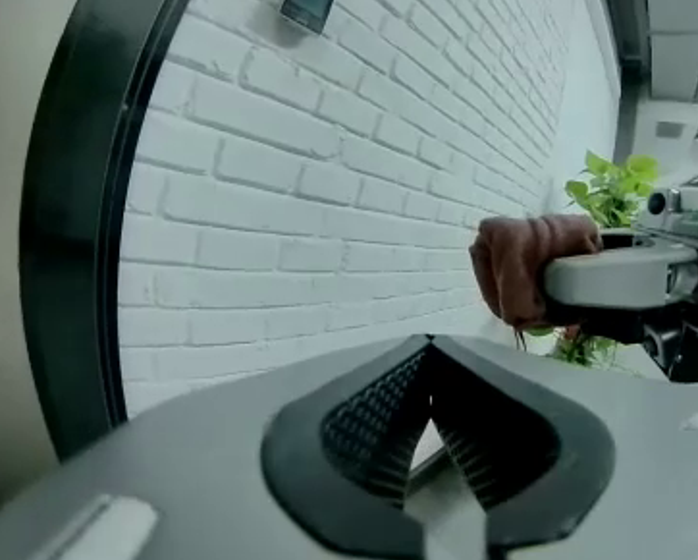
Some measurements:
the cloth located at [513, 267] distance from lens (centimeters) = 14.6
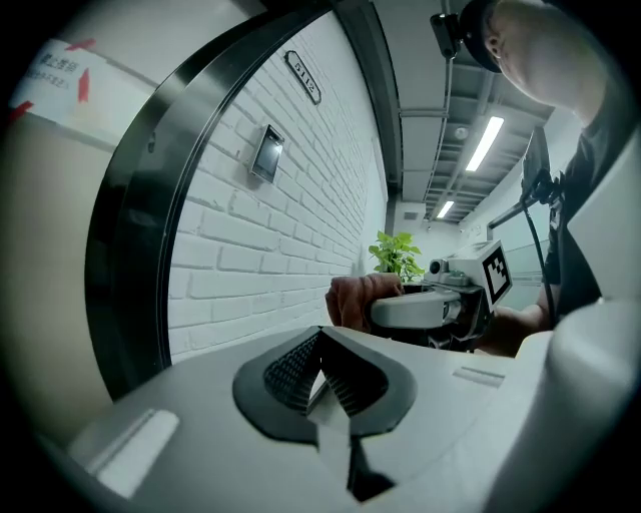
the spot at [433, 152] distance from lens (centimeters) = 176.6
